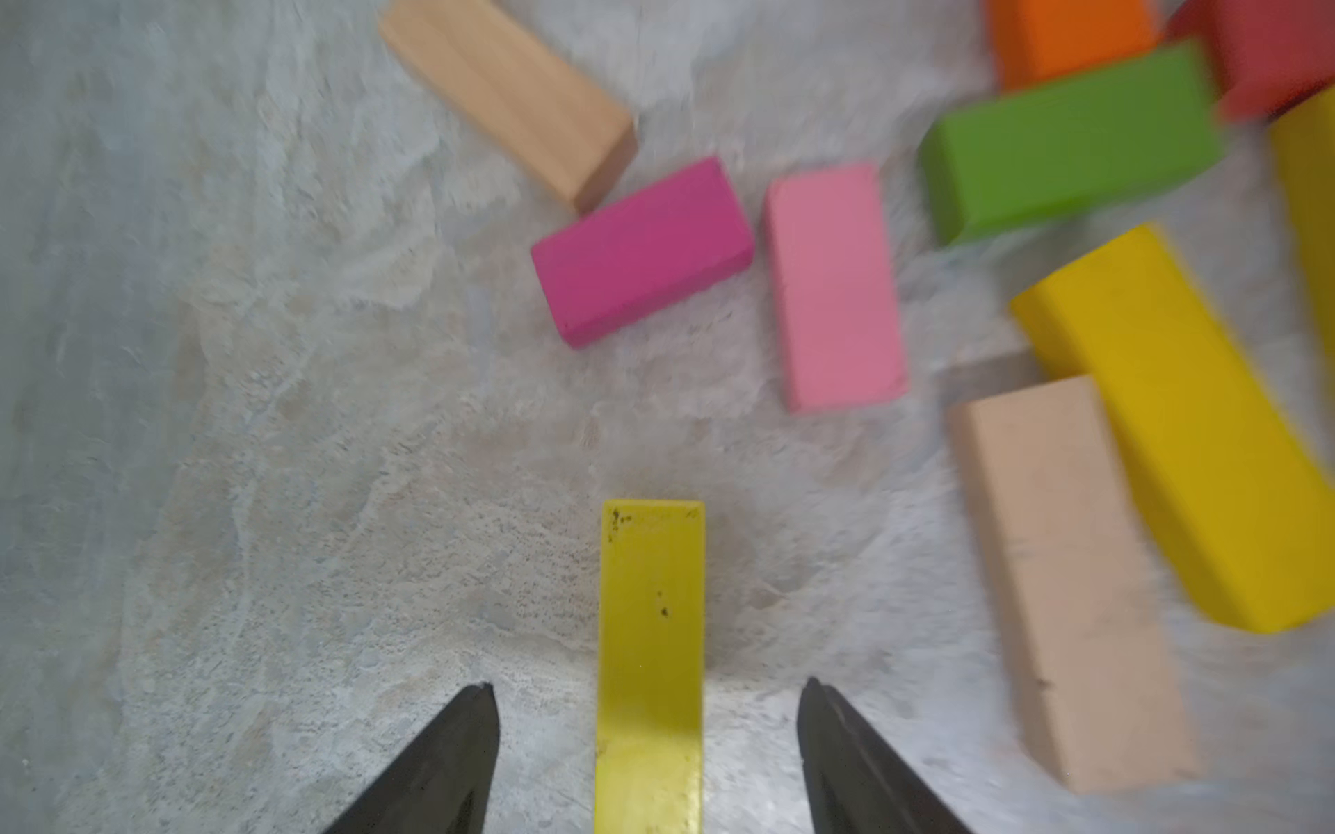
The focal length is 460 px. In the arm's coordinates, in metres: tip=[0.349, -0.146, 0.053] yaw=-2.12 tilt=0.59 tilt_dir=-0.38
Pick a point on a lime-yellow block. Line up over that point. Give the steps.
Lime-yellow block: pixel (651, 603)
Spot straight below the gripper: (660, 658)
Error right in the image: about -0.002 m
Error up in the image: about 0.013 m
Image right, in the arm's axes = (cos(yaw), sin(yaw)) = (cos(-2.12), sin(-2.12)) = (-0.522, -0.853)
Image up, in the arm's axes = (-sin(yaw), cos(yaw)) = (0.853, -0.522)
Move = error right * image right + error up * image up = -0.002 * (-0.522, -0.853) + 0.013 * (0.853, -0.522) = (0.012, -0.005) m
Target = tip + move = (0.349, -0.146) + (0.012, -0.005) = (0.361, -0.151) m
Distance to move = sqrt(0.012^2 + (-0.005)^2) = 0.013 m
Lined up to begin with (within 0.02 m)? 0.013 < 0.02, so yes
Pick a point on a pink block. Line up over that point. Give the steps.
Pink block: pixel (665, 241)
Spot straight below the gripper: (660, 658)
Error right in the image: about 0.002 m
Error up in the image: about 0.104 m
Image right, in the arm's axes = (cos(yaw), sin(yaw)) = (cos(-2.12), sin(-2.12)) = (-0.522, -0.853)
Image up, in the arm's axes = (-sin(yaw), cos(yaw)) = (0.853, -0.522)
Move = error right * image right + error up * image up = 0.002 * (-0.522, -0.853) + 0.104 * (0.853, -0.522) = (0.088, -0.056) m
Target = tip + move = (0.349, -0.146) + (0.088, -0.056) = (0.437, -0.202) m
Distance to move = sqrt(0.088^2 + (-0.056)^2) = 0.104 m
Lined up to begin with (within 0.02 m)? 0.104 >= 0.02, so no
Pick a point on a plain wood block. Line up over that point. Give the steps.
Plain wood block: pixel (489, 67)
Spot straight below the gripper: (660, 658)
Error right in the image: about -0.050 m
Error up in the image: about 0.158 m
Image right, in the arm's axes = (cos(yaw), sin(yaw)) = (cos(-2.12), sin(-2.12)) = (-0.522, -0.853)
Image up, in the arm's axes = (-sin(yaw), cos(yaw)) = (0.853, -0.522)
Move = error right * image right + error up * image up = -0.050 * (-0.522, -0.853) + 0.158 * (0.853, -0.522) = (0.161, -0.040) m
Target = tip + move = (0.349, -0.146) + (0.161, -0.040) = (0.510, -0.186) m
Distance to move = sqrt(0.161^2 + (-0.040)^2) = 0.166 m
Lined up to begin with (within 0.02 m)? 0.166 >= 0.02, so no
